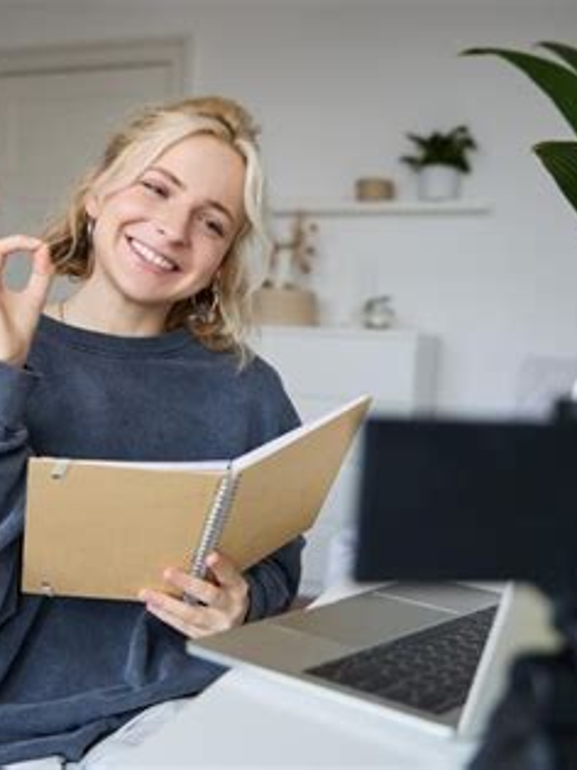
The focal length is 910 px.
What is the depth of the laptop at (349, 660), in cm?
71.0
